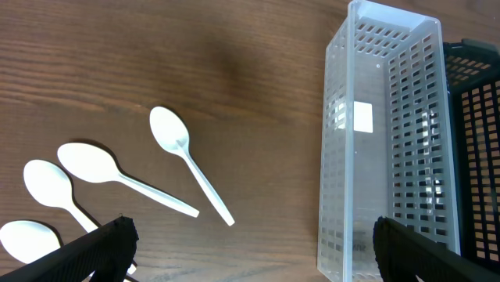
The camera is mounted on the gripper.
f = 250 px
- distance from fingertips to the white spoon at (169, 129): 9.7 in.
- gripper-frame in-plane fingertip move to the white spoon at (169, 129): 4.0 in left / 2.1 in down.
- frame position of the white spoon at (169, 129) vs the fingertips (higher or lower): Higher.
